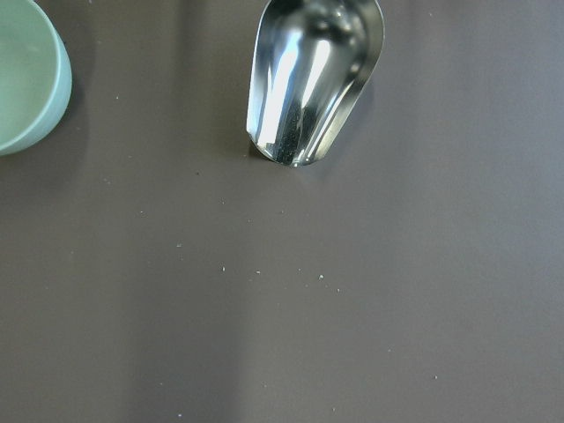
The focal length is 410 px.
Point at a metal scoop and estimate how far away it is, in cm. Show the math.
Position in the image: (318, 48)
Edges: (252, 73), (363, 86)
Span in pixels = √((363 − 252)² + (86 − 73)²) = 112 px
True span ≈ 8.7 cm
Depth = focal length × true span ÷ span in pixels = 410 × 8.7 ÷ 112 = 31.8 cm
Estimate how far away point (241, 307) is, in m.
0.33
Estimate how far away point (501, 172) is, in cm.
33.8
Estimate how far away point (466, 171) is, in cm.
33.8
